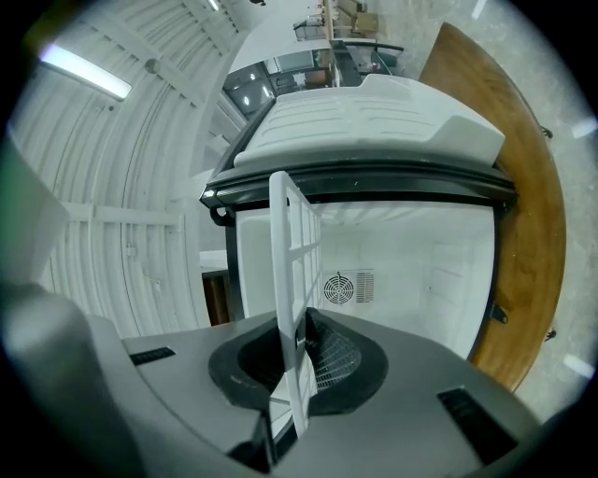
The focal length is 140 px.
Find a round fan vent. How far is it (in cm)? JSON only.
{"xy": [337, 288], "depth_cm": 38.0}
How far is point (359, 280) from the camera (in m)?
0.369
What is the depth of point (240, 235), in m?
0.202
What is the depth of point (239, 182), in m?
0.143
